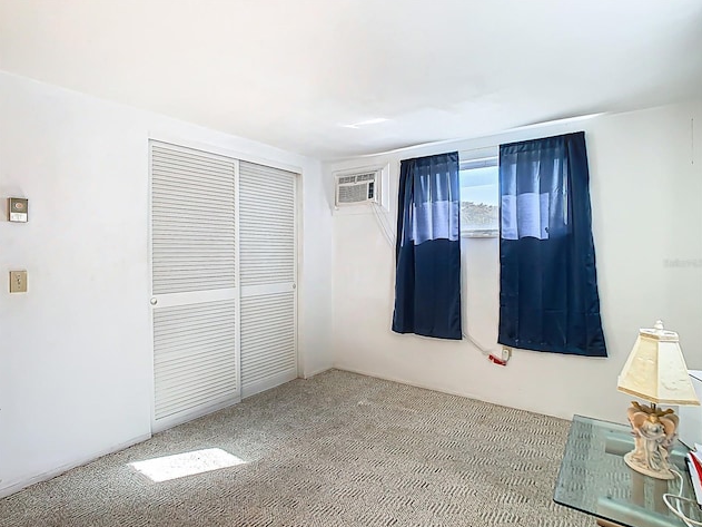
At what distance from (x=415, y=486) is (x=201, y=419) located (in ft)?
5.69

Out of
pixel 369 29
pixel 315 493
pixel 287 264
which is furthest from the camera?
pixel 287 264

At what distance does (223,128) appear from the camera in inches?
121

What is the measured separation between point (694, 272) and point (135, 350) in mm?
3711

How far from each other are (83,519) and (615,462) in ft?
7.93

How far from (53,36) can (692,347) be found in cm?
396

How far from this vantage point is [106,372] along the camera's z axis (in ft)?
8.25

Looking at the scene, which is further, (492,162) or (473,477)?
(492,162)

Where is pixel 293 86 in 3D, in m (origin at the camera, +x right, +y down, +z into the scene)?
(-0.33, -1.00, 2.25)

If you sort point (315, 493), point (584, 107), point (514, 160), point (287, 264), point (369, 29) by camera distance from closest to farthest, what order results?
point (369, 29)
point (315, 493)
point (584, 107)
point (514, 160)
point (287, 264)

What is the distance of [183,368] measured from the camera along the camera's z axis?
298 cm

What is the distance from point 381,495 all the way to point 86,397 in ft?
6.05

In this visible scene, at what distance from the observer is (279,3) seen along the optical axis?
1.50 meters

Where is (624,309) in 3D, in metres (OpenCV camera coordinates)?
(1.93, 0.32, 2.82)

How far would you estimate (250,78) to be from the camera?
215cm

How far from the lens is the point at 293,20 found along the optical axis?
161 cm

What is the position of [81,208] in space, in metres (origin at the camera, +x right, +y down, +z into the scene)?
(-1.62, -0.33, 2.39)

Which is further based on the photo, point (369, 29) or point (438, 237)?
point (438, 237)

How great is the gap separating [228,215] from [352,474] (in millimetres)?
2157

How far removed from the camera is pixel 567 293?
2976 mm

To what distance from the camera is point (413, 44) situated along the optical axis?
1.81 metres

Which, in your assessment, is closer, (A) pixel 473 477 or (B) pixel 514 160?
(A) pixel 473 477

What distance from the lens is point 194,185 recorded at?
3046 millimetres
